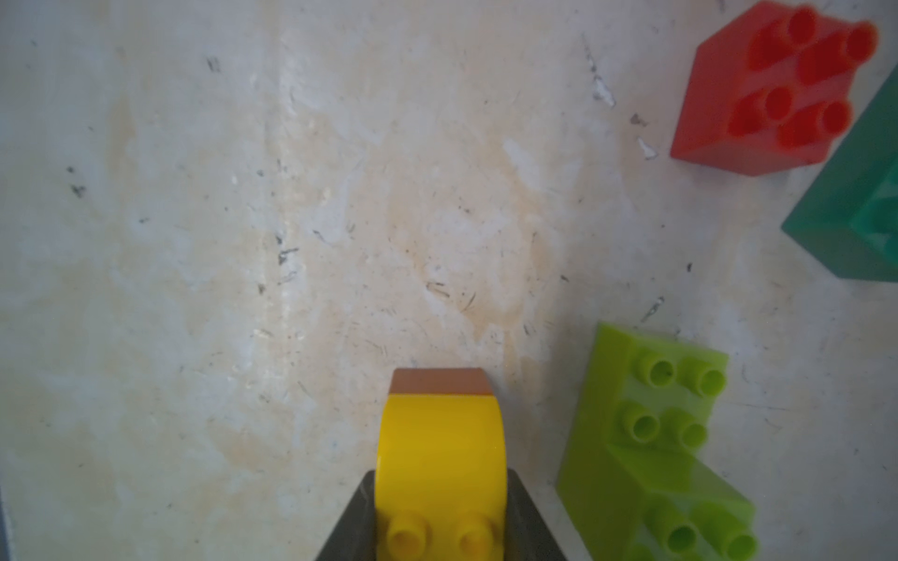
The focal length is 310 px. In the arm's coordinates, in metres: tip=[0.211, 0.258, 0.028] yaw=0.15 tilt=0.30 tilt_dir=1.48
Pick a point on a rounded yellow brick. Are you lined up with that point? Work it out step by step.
Rounded yellow brick: pixel (440, 436)
Where the gripper would land: (445, 477)
Gap right in the image ≈ -0.003 m
Gap up in the image ≈ 0.022 m
Image right, in the arm's axes = (cos(yaw), sin(yaw)) = (cos(0.15), sin(0.15)) = (0.989, 0.149)
Image up, in the arm's axes = (-sin(yaw), cos(yaw)) = (-0.149, 0.989)
Move = gap right × image right + gap up × image up = -0.003 × (0.989, 0.149) + 0.022 × (-0.149, 0.989) = (-0.006, 0.021) m
Target = tip + move = (0.211, 0.258) + (-0.006, 0.021) = (0.205, 0.279) m
Distance to move = √((-0.006)² + 0.021²) = 0.022 m
Lined up (within 0.02 m)? 0.022 ≥ 0.02, so no
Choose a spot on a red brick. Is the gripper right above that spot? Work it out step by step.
Red brick: pixel (773, 92)
Where the gripper would land: (445, 477)
Gap right in the image ≈ 0.083 m
Gap up in the image ≈ 0.101 m
Image right, in the arm's axes = (cos(yaw), sin(yaw)) = (cos(0.15), sin(0.15)) = (0.989, 0.149)
Image up, in the arm's axes = (-sin(yaw), cos(yaw)) = (-0.149, 0.989)
Move = gap right × image right + gap up × image up = 0.083 × (0.989, 0.149) + 0.101 × (-0.149, 0.989) = (0.067, 0.112) m
Target = tip + move = (0.211, 0.258) + (0.067, 0.112) = (0.278, 0.370) m
Distance to move = √(0.067² + 0.112²) = 0.131 m
Lined up (within 0.02 m)? 0.131 ≥ 0.02, so no
